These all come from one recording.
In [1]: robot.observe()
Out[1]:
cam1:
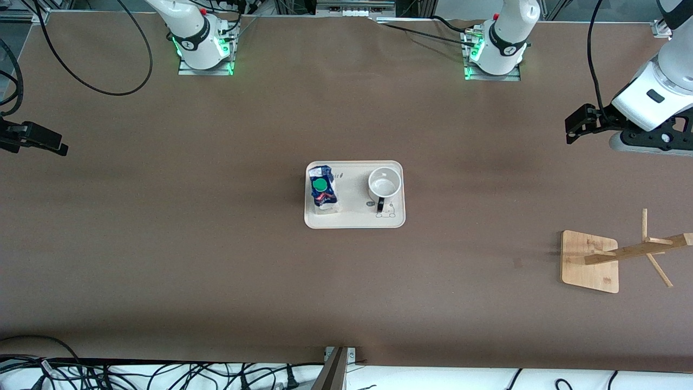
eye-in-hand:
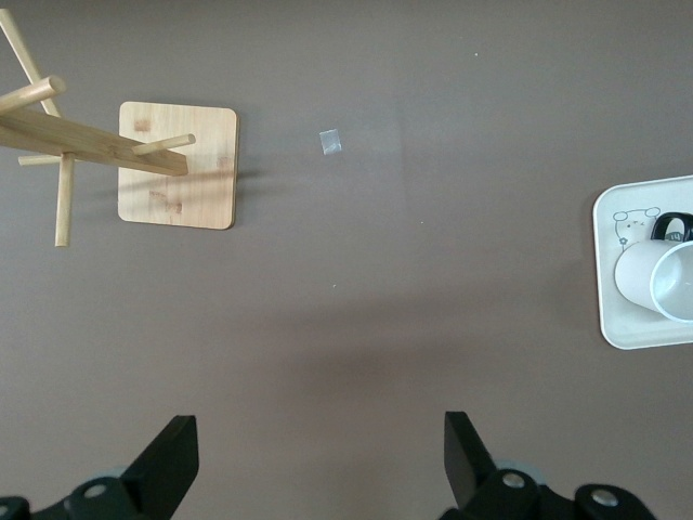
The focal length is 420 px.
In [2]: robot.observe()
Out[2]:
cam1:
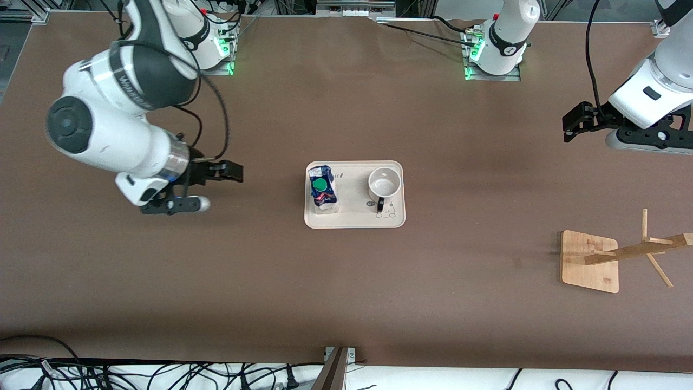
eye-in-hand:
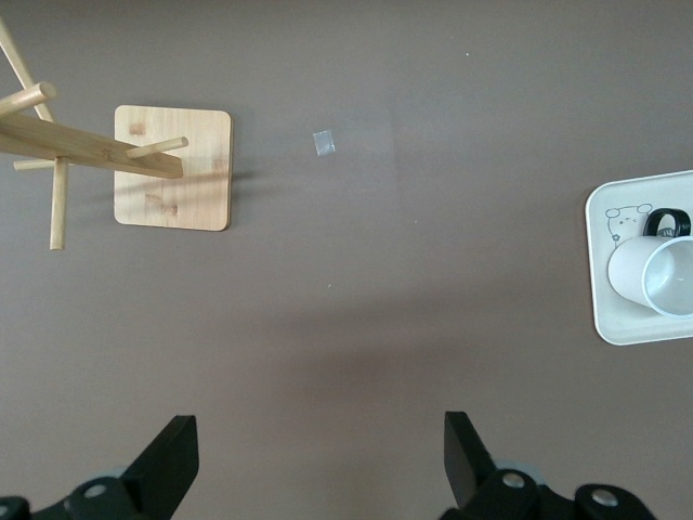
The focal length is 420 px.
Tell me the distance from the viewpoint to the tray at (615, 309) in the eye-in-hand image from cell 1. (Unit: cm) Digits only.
55.7
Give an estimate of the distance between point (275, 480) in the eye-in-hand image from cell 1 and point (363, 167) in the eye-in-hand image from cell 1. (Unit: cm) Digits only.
46.8
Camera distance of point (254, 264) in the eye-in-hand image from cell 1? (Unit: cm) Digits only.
58.0
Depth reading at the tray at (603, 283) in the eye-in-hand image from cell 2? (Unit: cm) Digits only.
55.8
